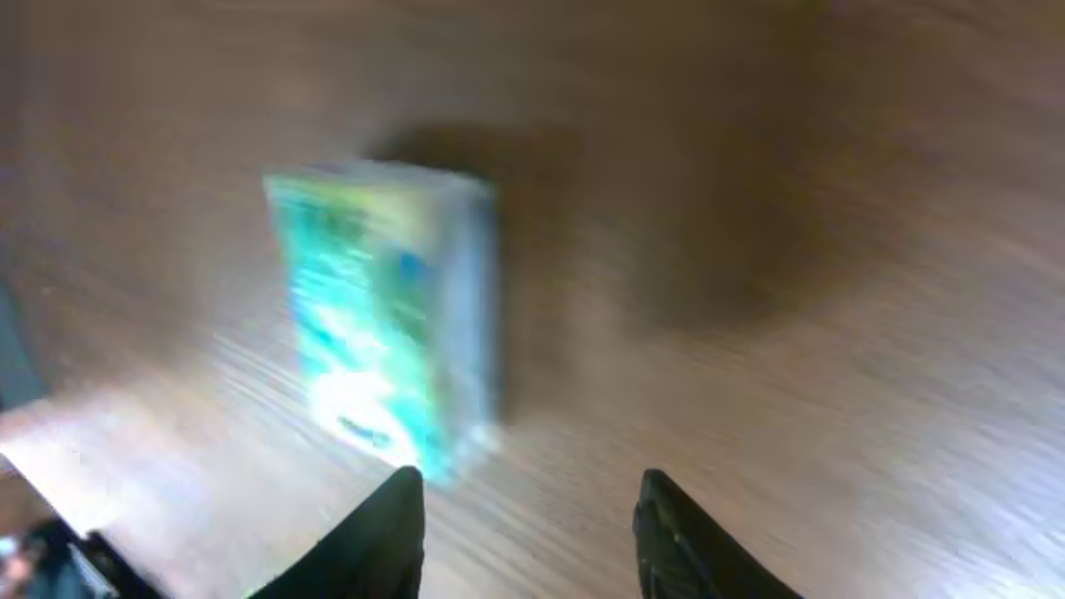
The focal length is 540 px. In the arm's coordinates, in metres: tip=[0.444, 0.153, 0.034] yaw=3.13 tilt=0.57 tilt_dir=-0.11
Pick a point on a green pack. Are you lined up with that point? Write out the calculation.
Green pack: at (386, 316)
Where the gripper would land: (621, 392)
Gap right in the picture: about -0.049 m
Gap up in the picture: about 0.016 m
Picture right, in the arm's axes = (cos(yaw), sin(yaw)) = (cos(3.13), sin(3.13)) = (-1.000, 0.012)
Picture up, in the arm's axes = (-sin(yaw), cos(yaw)) = (-0.012, -1.000)
Move = gap right * picture right + gap up * picture up = -0.049 * (-1.000, 0.012) + 0.016 * (-0.012, -1.000) = (0.049, -0.017) m
New position = tip + move = (0.444, 0.153) + (0.049, -0.017) = (0.493, 0.136) m
Distance to move = sqrt(0.049^2 + (-0.017)^2) = 0.052 m
Lined up (within 0.02 m)? 0.052 >= 0.02, so no
